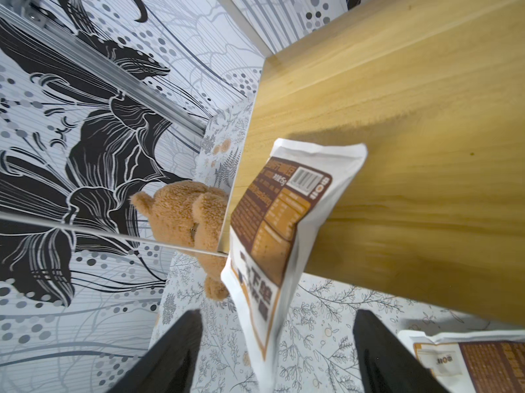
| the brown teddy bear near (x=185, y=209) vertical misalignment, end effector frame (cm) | down by 10 |
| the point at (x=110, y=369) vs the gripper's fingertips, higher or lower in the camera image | lower |
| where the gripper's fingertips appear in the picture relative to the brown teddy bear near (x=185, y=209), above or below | below |
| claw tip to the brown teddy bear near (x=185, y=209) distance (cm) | 32 |
